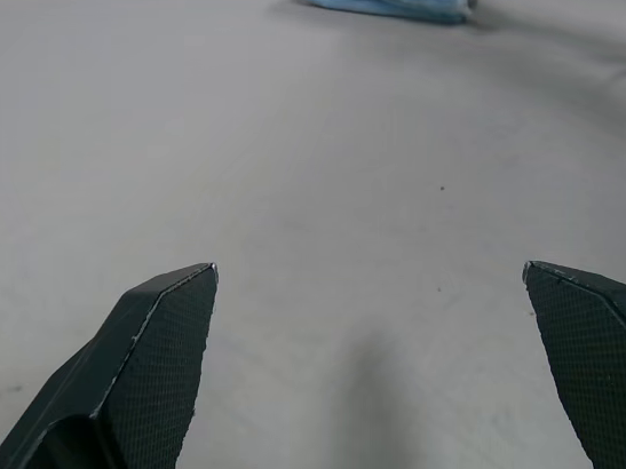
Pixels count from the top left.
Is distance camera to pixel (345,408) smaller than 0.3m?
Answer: Yes
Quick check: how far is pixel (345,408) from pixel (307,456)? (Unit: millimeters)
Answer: 17mm
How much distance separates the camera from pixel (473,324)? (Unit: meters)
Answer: 0.150m
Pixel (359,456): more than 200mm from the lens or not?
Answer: No
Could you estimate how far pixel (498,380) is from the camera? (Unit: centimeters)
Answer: 13.4cm
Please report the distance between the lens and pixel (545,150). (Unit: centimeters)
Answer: 23.9cm
